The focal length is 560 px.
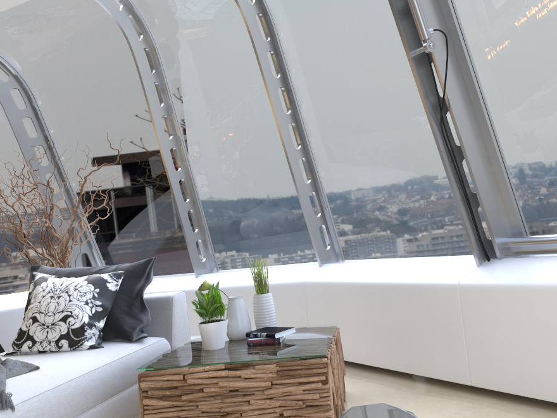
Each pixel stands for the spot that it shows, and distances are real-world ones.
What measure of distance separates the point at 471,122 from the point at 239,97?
86.3 inches

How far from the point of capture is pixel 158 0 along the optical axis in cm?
465

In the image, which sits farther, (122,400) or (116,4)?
(116,4)

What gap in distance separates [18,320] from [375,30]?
155 inches

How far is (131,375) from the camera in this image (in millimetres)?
3309

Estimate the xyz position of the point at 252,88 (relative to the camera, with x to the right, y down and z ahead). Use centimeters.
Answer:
(-22, -102, 475)

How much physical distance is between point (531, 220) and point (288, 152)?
193cm

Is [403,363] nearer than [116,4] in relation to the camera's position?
Yes

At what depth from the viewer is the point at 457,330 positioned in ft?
10.5

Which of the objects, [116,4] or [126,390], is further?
[116,4]

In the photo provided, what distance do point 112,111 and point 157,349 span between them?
2.64 meters

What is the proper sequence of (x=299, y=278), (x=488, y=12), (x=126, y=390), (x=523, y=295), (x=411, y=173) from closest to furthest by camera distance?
(x=523, y=295), (x=488, y=12), (x=126, y=390), (x=411, y=173), (x=299, y=278)

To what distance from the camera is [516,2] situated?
2889 mm

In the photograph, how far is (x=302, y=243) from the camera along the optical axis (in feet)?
16.4

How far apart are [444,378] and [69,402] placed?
2.07 m

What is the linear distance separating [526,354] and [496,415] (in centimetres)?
34

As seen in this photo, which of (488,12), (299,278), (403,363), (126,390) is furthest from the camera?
(299,278)

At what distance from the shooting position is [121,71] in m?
5.20

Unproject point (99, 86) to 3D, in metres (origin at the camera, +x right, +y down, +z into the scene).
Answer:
(-1.71, -1.17, 5.34)

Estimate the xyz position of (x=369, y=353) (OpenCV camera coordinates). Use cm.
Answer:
(63, 99, 385)

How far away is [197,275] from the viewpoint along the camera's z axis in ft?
17.1

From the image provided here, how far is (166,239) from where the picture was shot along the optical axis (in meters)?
5.57

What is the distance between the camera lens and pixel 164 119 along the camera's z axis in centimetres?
517
